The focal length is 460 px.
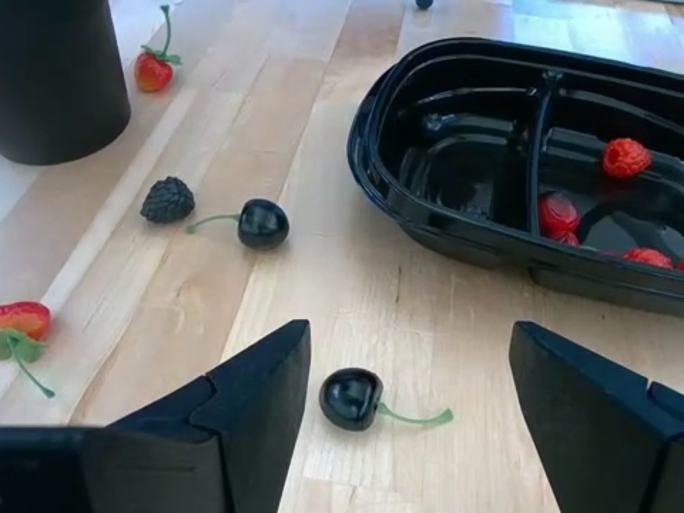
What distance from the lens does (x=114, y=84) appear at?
0.908 ft

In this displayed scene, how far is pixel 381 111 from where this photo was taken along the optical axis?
0.245 metres

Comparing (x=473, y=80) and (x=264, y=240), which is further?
(x=473, y=80)

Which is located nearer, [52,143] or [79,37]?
[79,37]

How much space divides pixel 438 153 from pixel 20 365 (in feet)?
0.788

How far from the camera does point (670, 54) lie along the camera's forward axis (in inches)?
14.16

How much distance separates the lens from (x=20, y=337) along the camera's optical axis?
201 millimetres

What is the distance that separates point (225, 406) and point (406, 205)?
0.493 feet

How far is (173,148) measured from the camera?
29.0 cm

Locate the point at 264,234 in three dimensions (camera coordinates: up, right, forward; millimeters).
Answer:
(11, -38, 233)

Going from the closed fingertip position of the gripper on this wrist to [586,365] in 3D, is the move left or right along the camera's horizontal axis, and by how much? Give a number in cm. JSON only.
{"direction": "right", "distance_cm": 2.5}

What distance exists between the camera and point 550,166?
0.914 ft

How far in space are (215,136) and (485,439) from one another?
23.3 centimetres

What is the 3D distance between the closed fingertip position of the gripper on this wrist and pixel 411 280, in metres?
0.126

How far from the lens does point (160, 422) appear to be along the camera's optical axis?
6.3 centimetres

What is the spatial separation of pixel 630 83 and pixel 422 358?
205mm

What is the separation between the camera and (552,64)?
0.268m

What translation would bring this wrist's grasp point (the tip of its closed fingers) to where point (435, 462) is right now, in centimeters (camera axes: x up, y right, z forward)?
(-6.2, 2.0, 7.3)

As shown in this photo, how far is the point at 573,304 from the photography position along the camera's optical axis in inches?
8.81

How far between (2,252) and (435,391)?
22.6 cm

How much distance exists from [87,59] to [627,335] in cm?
30.6

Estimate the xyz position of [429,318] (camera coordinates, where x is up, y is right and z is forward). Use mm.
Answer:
(-30, 42, 220)

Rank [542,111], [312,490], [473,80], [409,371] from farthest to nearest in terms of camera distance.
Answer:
1. [473,80]
2. [542,111]
3. [409,371]
4. [312,490]

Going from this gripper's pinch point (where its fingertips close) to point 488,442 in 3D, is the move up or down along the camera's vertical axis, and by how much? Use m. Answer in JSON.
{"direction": "down", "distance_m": 0.057}

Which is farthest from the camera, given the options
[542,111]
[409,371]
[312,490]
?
[542,111]

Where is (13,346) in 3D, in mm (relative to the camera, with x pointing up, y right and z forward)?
(-38, -138, 202)

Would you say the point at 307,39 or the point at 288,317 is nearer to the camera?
the point at 288,317
